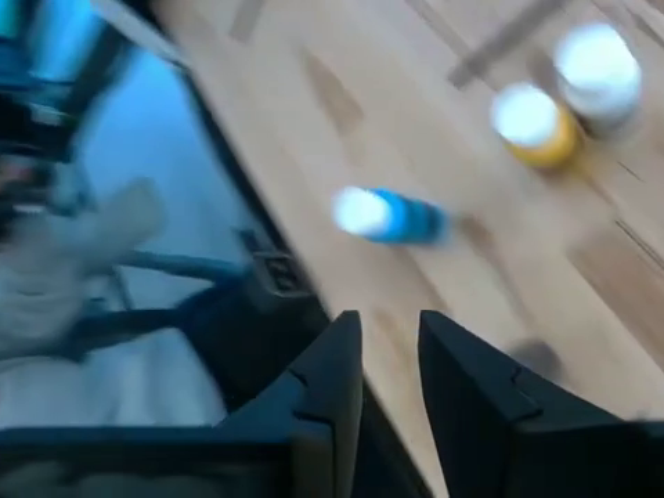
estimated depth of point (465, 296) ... 32.5 centimeters
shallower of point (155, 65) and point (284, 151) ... Point (284, 151)
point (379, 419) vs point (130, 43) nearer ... Point (379, 419)
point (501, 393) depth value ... 6.2 centimeters
